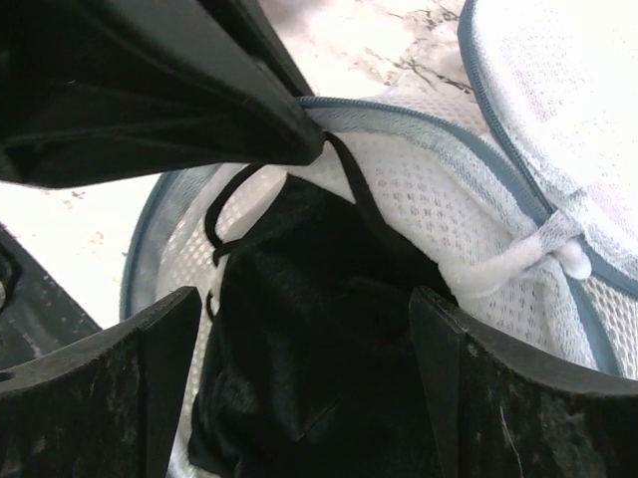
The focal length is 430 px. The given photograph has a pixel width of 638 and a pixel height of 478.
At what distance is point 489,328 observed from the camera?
4.05 inches

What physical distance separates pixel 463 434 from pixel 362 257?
67 millimetres

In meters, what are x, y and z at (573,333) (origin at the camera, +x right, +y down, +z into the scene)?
(0.065, 0.024, 0.109)

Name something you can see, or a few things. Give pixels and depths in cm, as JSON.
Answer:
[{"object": "black bra", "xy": [315, 259], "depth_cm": 15.0}, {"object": "open bag", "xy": [455, 199], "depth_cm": 11.7}]

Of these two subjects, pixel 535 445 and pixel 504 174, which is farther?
pixel 504 174

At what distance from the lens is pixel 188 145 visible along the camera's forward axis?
0.115m

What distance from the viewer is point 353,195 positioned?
0.128 metres

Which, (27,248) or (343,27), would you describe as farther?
(27,248)

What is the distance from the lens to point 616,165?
182 millimetres

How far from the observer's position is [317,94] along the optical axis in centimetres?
22.8

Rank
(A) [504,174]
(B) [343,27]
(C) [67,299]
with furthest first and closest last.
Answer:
(C) [67,299] > (B) [343,27] > (A) [504,174]

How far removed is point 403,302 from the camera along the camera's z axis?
153 millimetres

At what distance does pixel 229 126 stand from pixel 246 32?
2.2 centimetres

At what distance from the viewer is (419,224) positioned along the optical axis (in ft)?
0.389

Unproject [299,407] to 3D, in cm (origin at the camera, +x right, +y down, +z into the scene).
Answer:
(-0.7, 6.2, 15.8)

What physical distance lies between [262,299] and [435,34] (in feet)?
0.481

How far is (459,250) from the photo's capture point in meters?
0.114

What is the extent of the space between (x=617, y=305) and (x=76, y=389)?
131mm
